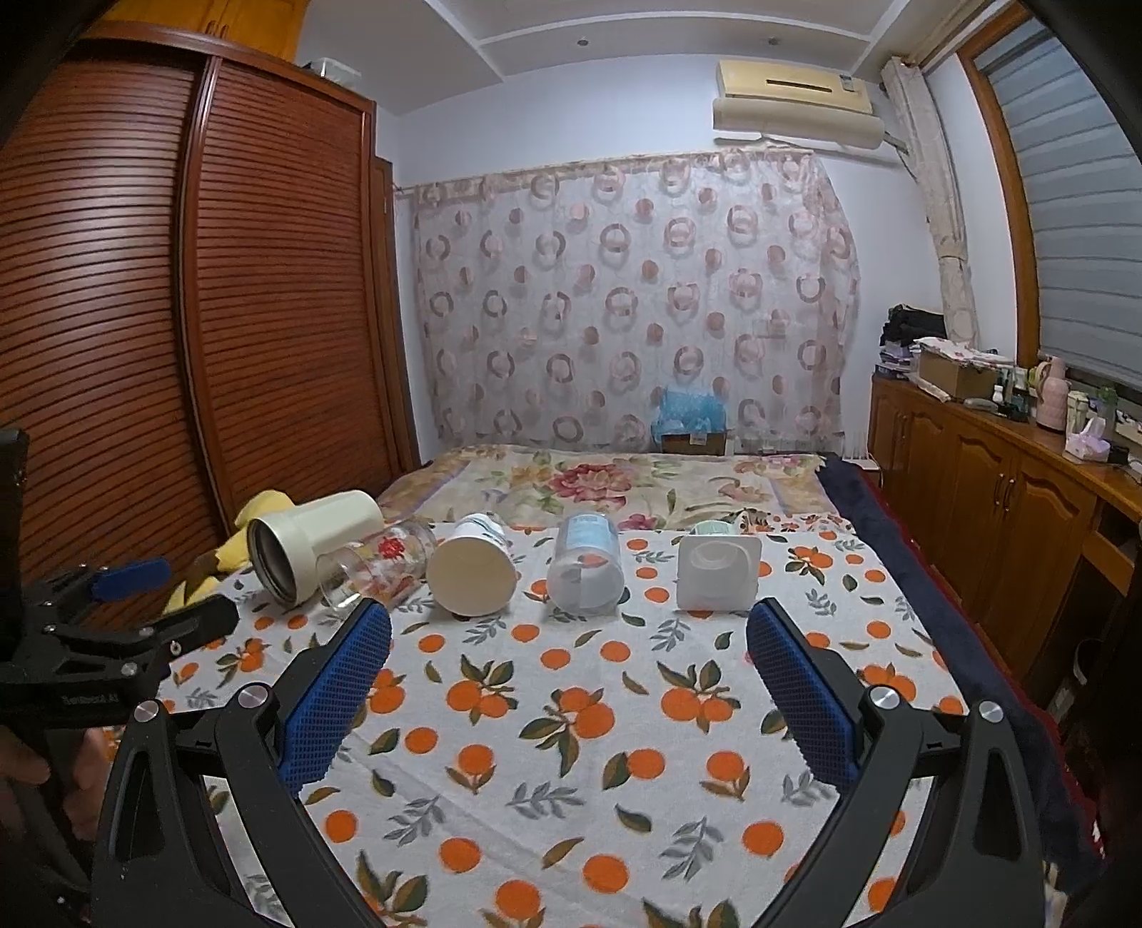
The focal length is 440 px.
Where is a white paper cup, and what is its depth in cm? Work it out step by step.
Pixel: (474, 563)
Opposite edges: (443, 538), (508, 604)
Span in pixels = √((508 − 443)² + (604 − 538)²) = 93 px
Physical span ≈ 7.3 cm
Depth = focal length × physical span / span in pixels = 440 × 7.3 / 93 = 34.5 cm
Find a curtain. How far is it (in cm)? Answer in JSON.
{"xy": [629, 300], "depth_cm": 201.7}
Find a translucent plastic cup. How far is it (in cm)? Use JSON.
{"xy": [586, 563], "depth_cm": 32.1}
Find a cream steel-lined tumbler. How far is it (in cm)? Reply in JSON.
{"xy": [307, 546], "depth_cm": 34.0}
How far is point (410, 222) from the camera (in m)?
2.062
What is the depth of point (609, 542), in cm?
34.2
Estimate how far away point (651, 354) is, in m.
2.091
